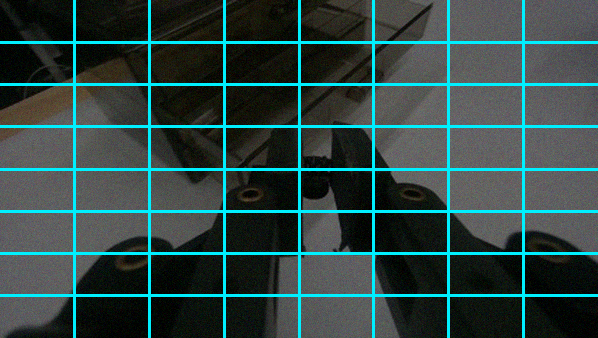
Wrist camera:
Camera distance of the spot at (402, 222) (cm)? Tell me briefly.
7.0cm from the camera.
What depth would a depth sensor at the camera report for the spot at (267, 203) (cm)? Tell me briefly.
It's roughly 7.5cm from the lens.
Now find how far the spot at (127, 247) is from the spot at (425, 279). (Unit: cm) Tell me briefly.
approx 6.0cm
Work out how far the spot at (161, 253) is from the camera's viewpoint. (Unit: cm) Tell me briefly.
Approximately 6.1cm.
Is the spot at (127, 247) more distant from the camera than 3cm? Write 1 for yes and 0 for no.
1
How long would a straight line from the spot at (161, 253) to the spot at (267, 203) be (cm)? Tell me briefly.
My estimate is 2.6cm.
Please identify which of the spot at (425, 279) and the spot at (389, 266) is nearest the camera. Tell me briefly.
The spot at (425, 279) is the nearer one.
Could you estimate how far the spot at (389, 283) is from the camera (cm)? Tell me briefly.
7.9cm, roughly.
